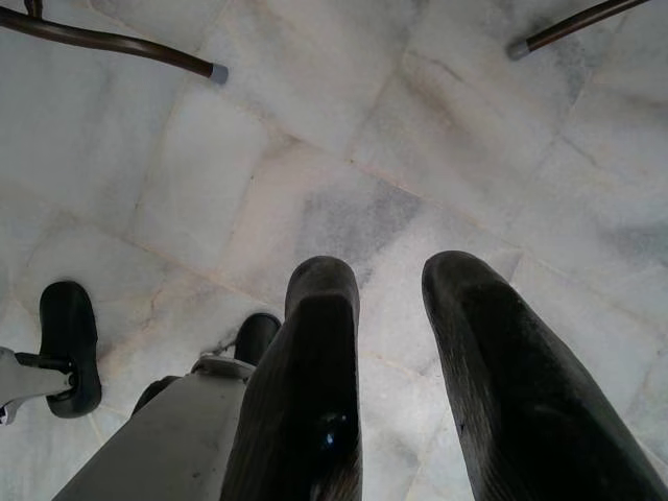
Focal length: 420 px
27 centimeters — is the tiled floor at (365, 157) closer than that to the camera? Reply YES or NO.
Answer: NO.
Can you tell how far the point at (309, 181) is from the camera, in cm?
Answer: Approximately 64.3 centimeters.
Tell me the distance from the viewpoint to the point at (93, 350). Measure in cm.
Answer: Approximately 62.3 centimeters.
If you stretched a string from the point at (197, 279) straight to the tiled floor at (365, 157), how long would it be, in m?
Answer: Approximately 0.318 meters.
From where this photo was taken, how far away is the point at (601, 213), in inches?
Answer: Approximately 26.2 inches.
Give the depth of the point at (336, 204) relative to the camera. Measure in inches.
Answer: Approximately 25.4 inches.
